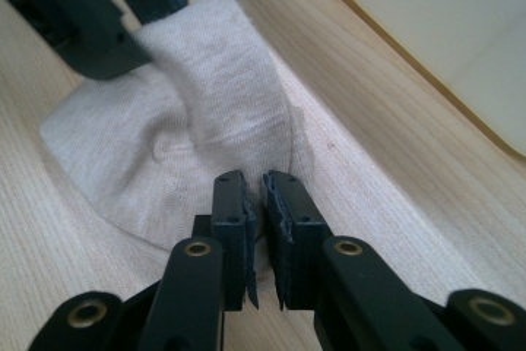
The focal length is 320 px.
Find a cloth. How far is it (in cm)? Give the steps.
Location: (190, 120)
Endpoints: (76, 185), (275, 71)
Apparent size = √((275 − 76)² + (185 − 71)²) = 229 px
Physical size ≈ 7.1 cm
Depth = focal length × physical size ÷ apparent size = 320 × 7.1 ÷ 229 = 9.9 cm
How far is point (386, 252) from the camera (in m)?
0.12
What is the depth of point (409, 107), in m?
0.13
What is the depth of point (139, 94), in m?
0.10
